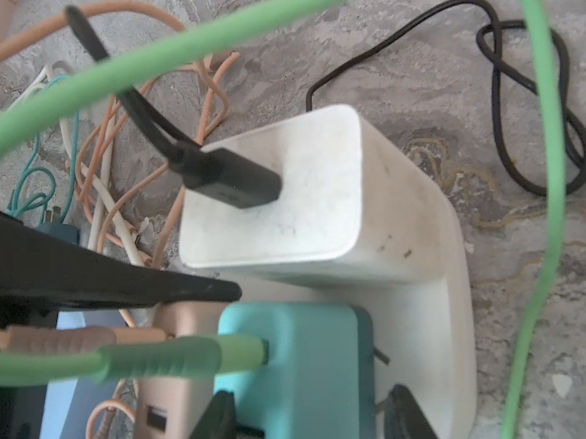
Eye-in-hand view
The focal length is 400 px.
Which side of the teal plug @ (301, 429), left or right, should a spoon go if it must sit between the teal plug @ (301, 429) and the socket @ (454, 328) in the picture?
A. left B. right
B.
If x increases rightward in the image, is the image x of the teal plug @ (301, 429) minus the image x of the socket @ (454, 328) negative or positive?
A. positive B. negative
B.
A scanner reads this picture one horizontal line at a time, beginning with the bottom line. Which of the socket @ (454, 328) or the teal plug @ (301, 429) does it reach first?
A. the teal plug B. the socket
A.
